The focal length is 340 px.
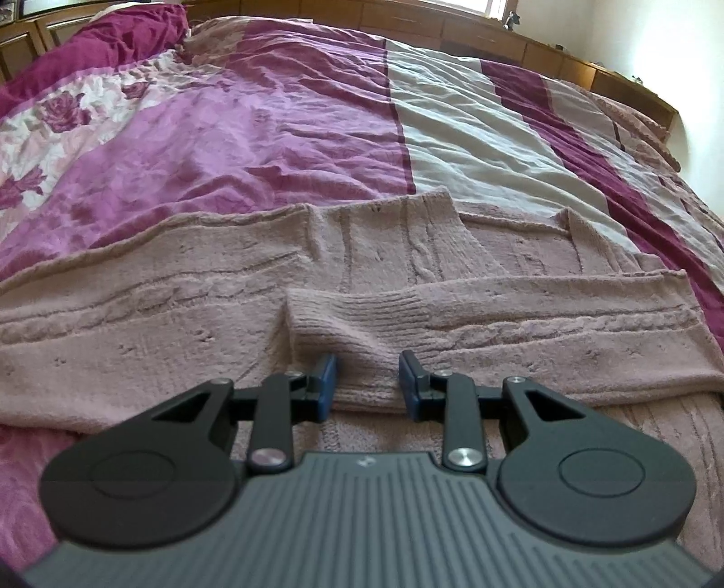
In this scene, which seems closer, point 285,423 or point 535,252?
point 285,423

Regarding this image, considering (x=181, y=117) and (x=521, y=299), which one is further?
(x=181, y=117)

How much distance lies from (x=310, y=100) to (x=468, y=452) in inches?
22.59

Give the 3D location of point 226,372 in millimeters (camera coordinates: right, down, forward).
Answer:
(-71, 48, 155)

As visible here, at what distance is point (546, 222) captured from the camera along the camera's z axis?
311mm

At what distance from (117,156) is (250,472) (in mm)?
420

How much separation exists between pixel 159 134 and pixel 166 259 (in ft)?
0.938

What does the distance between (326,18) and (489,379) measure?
90.31 inches

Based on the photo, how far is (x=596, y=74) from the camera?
160.2 cm

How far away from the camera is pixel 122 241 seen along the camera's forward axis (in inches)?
7.75

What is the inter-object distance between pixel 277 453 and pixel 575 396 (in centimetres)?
17.8

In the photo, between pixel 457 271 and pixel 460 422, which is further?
pixel 457 271

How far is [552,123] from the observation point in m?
0.660

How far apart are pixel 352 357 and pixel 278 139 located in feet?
1.014

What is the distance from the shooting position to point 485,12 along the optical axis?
2.054 meters

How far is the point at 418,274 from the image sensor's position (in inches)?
9.17

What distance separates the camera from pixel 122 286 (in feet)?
0.575

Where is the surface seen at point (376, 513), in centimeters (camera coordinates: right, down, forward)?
(0.2, 3.9, 4.5)

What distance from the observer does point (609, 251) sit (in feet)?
0.930

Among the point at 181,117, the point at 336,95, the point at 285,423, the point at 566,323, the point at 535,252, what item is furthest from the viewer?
the point at 336,95

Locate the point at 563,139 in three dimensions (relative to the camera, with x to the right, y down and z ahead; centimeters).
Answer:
(40.7, -28.4, 57.0)

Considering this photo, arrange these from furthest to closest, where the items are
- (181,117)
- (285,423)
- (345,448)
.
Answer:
(181,117), (345,448), (285,423)

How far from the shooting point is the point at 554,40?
2.092m
